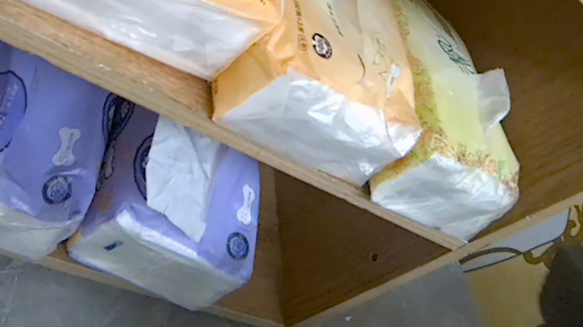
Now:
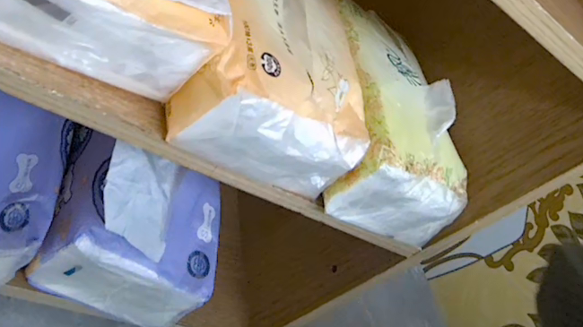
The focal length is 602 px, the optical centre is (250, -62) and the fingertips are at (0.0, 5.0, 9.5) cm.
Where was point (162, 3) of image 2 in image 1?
out of view
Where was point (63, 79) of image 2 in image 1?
[110, 52]
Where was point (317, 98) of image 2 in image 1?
[369, 83]
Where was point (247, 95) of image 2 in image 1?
[297, 76]
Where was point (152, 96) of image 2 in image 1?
[199, 73]
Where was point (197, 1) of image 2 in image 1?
out of view
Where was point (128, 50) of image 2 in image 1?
[177, 25]
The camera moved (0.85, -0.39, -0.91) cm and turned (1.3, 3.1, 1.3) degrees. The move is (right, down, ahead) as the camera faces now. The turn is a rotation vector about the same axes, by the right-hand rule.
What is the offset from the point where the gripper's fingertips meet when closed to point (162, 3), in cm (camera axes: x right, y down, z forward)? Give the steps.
In image 1: out of view, so can't triangulate
Depth by eye ~ 23.8 cm
Right of the camera ~ -3.5 cm
Down from the camera ~ 2.4 cm
From the fingertips = (right, down, depth) - fingertips = (-3.5, 2.4, 23.8) - (0.0, 5.0, 9.5) = (-3.5, -2.6, 14.3) cm
If I closed now, would that point be between the fingertips? no
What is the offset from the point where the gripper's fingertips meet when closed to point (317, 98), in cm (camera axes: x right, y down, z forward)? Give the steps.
In image 1: (369, 83)
Lens distortion: small
With the camera's turn undone = (369, 83) rotated by (-1.3, -3.1, -1.3) degrees = (339, 94)
Disparity in x = 339 - 317 = 22 px
Pixels from centre = 339 - 250 = 89 px
Depth = (focal length * move right - pixels from centre * move ahead) / disparity = (602 * 0.85 - 89 * (-0.91)) / 22 = (511.7 - (-80.99)) / 22 = 592.69 / 22 = 26.9 cm
Right of the camera ~ 3.0 cm
Down from the camera ~ 6.7 cm
From the fingertips = (right, down, depth) - fingertips = (3.0, 6.7, 26.9) - (0.0, 5.0, 9.5) = (3.0, 1.7, 17.4) cm
If I closed now, would that point be between the fingertips? no
